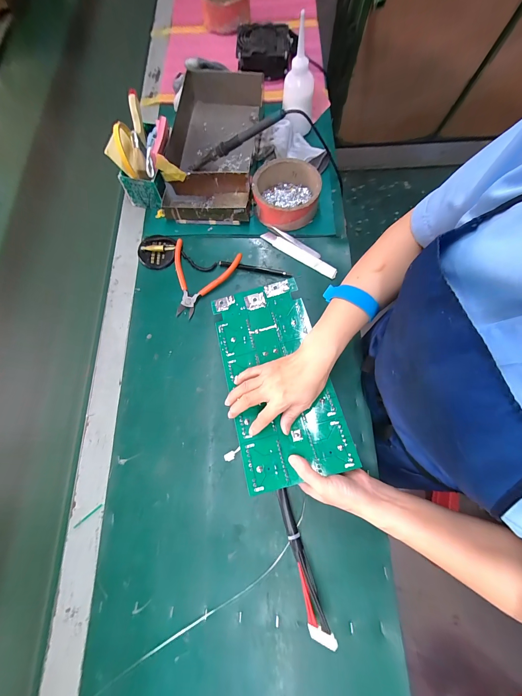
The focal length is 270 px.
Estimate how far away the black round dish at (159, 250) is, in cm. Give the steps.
Edge pixels: (137, 252), (174, 252)
Real size parallel to the image plane ≈ 6.8 cm
Size in the image = 174 − 137 = 37 px
Depth = focal length × real size ÷ size in the image = 270 × 6.8 ÷ 37 = 49.6 cm
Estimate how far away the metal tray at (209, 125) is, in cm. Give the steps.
Edge pixels: (218, 71), (200, 223)
Real size parallel to the image plane ≈ 30.8 cm
Size in the image = √((218 − 200)² + (223 − 71)²) = 153 px
Depth = focal length × real size ÷ size in the image = 270 × 30.8 ÷ 153 = 54.4 cm
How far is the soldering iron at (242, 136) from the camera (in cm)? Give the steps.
Edge pixels: (188, 171), (284, 110)
Real size parallel to the image plane ≈ 21.2 cm
Size in the image = √((284 − 188)² + (171 − 110)²) = 114 px
Depth = focal length × real size ÷ size in the image = 270 × 21.2 ÷ 114 = 50.2 cm
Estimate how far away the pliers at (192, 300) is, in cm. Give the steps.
Edge pixels: (178, 238), (178, 315)
Real size parallel to the image plane ≈ 13.7 cm
Size in the image = 315 − 238 = 77 px
Depth = focal length × real size ÷ size in the image = 270 × 13.7 ÷ 77 = 48.0 cm
